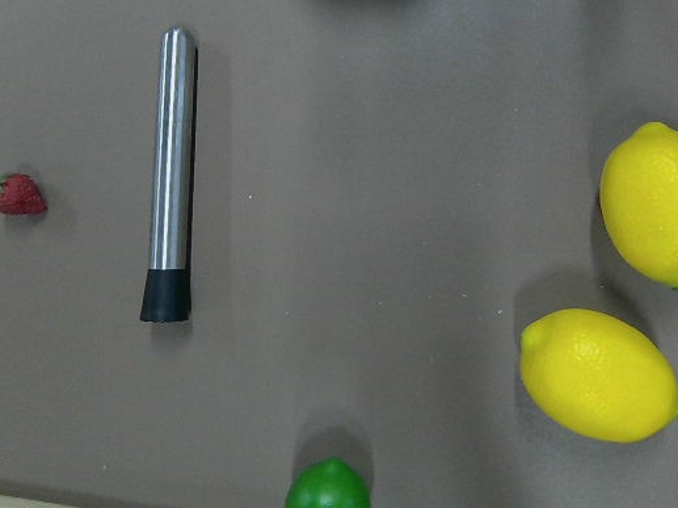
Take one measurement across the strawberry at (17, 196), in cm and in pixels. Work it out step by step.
Physical size ≈ 3.0 cm
Edges: (17, 173), (17, 214)
Size in the image = 214 - 173 = 41 px
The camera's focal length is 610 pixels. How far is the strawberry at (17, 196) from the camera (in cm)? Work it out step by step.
Distance from the camera = focal length · physical size / size in the image = 610 · 3.0 / 41 = 44.6 cm
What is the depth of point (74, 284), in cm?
44.8
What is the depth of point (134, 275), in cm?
43.9
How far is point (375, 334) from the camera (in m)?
0.401
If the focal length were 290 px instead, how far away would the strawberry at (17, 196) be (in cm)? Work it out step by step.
Distance from the camera = focal length · physical size / size in the image = 290 · 3.0 / 41 = 21.2 cm
